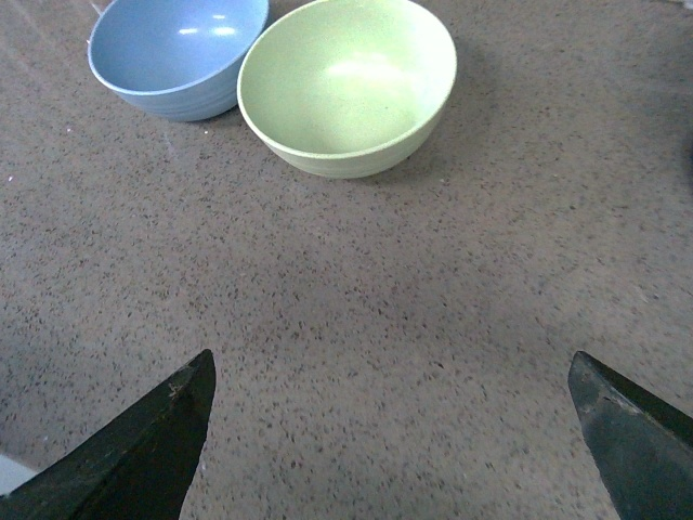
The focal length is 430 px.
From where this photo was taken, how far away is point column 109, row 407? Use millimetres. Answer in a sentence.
In camera coordinates, point column 109, row 407 has a depth of 257 millimetres.
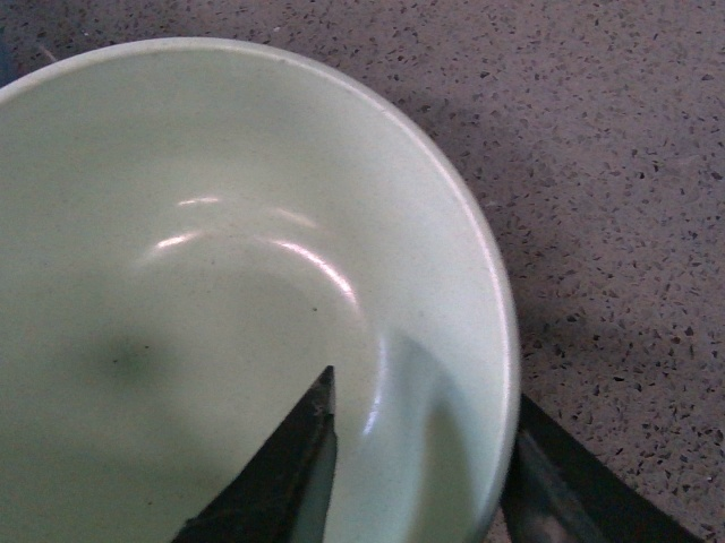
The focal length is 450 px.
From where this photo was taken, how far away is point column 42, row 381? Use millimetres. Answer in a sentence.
In camera coordinates, point column 42, row 381 has a depth of 112 millimetres.
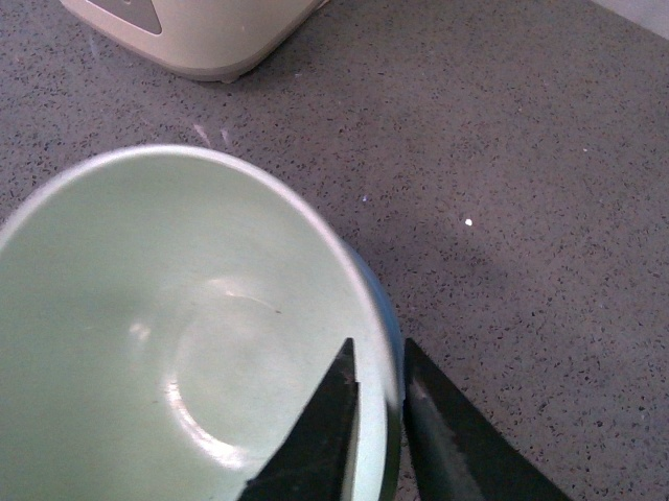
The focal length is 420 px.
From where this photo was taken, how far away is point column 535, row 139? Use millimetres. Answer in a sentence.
In camera coordinates, point column 535, row 139 has a depth of 266 millimetres.
